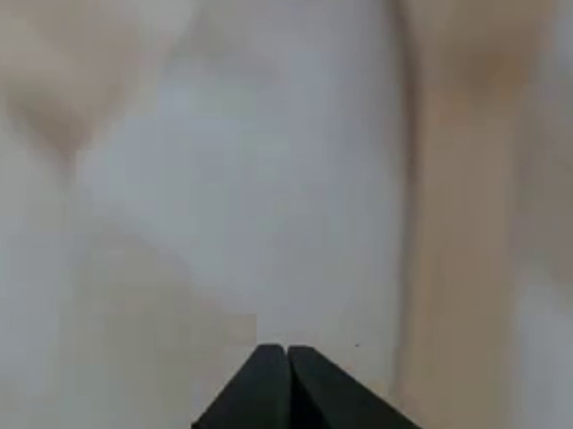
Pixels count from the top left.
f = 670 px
In this image, the depth of the surface at column 387, row 267 is roughly 0.140 m.
Along the camera's viewing axis, the surface at column 255, row 304 is 0.139 m out.
From the surface at column 11, row 415 to the surface at column 247, row 118 it is 0.081 m.
The z-distance from the camera to the surface at column 7, row 288 is 0.139 m.
As far as I can tell, the surface at column 563, row 352 is 0.139 m from the camera.
